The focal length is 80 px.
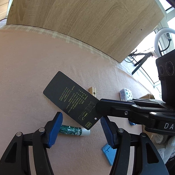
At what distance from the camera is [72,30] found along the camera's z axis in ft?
0.774

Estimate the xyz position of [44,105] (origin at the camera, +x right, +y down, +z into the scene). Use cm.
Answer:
(-7.3, 3.1, 12.6)

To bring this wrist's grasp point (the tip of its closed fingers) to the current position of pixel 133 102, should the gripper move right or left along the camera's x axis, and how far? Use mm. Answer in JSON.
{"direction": "right", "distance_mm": 72}

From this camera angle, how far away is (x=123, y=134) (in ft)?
0.218

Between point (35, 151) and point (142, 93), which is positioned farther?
point (142, 93)

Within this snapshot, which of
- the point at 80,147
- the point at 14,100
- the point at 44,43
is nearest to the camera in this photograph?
the point at 14,100

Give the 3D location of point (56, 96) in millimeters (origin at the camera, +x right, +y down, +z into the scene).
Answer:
(-49, 14, 125)

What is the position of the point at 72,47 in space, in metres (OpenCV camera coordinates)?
(-0.045, -0.124, 0.232)

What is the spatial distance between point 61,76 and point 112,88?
17.7cm

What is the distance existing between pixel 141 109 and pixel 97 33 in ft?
0.949

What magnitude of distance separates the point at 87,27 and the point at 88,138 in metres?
0.326

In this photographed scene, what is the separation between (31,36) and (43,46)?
0.202ft

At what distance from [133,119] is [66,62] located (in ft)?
0.601

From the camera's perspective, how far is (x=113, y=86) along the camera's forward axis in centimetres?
25.9

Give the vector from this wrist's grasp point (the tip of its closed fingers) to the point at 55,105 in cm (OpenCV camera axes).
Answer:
(-4.8, -1.0, 0.9)

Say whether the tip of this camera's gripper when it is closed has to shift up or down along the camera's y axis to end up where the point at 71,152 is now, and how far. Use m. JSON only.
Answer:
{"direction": "down", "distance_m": 0.075}

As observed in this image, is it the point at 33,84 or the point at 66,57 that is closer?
the point at 33,84

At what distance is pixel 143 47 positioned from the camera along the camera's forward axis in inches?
15.94

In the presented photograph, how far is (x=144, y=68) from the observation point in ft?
2.215

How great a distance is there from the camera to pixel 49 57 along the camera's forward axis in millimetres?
172

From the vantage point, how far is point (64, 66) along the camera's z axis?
185 mm

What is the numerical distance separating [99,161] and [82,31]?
38.6 centimetres

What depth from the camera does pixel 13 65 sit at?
0.113m

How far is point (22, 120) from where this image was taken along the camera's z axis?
0.308 ft

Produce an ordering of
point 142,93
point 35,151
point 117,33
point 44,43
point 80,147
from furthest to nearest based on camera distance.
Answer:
point 142,93 → point 117,33 → point 44,43 → point 80,147 → point 35,151

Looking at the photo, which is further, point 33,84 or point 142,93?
point 142,93

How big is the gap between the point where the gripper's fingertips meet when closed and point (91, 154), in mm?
98
